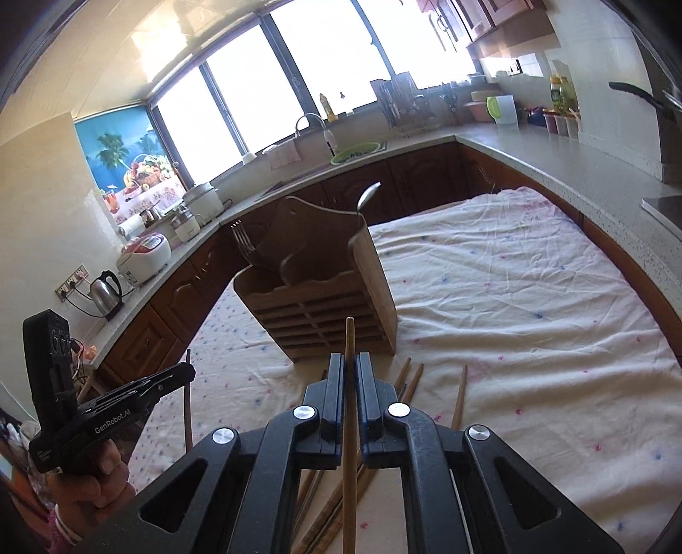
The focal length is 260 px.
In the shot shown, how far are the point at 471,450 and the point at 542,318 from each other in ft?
0.835

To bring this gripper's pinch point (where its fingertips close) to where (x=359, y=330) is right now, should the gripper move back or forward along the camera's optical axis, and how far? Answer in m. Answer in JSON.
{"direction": "forward", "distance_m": 0.145}

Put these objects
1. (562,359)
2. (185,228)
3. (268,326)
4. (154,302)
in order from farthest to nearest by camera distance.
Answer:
(185,228) > (154,302) > (268,326) > (562,359)

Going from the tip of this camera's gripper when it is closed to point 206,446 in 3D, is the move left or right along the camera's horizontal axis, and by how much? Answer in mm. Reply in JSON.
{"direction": "left", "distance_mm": 39}

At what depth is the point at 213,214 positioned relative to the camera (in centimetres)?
171.6

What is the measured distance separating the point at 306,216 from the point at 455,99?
1.525 m

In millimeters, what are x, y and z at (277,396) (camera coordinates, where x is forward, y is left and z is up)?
(301, 85, -128)

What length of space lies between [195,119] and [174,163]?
45.5 cm

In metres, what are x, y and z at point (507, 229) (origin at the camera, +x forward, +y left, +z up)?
(0.375, -0.272, 0.107)

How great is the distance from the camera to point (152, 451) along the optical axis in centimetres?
27.7

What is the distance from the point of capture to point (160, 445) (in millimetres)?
283

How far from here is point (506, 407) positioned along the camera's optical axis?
0.605 ft

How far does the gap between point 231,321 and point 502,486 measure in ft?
1.741

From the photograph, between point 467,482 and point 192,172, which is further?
point 192,172

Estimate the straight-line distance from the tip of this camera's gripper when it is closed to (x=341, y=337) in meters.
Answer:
0.158

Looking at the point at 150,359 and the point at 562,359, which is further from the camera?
the point at 150,359

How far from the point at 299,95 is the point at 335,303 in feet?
6.466

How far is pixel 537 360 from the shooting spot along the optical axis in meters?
0.198

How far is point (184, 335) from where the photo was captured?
1.103 metres

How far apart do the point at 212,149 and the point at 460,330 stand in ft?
7.944

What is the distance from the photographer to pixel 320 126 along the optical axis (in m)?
1.517

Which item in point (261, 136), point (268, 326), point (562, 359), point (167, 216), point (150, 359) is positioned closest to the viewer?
point (562, 359)

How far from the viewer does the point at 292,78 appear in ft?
4.710

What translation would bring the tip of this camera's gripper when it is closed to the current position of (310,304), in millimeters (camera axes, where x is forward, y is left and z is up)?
(135, 38, 25)

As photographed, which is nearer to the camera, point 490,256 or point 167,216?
point 490,256

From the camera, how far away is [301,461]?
6.2 centimetres

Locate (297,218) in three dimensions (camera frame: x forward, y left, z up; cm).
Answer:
(27.5, 5.3, 8.1)
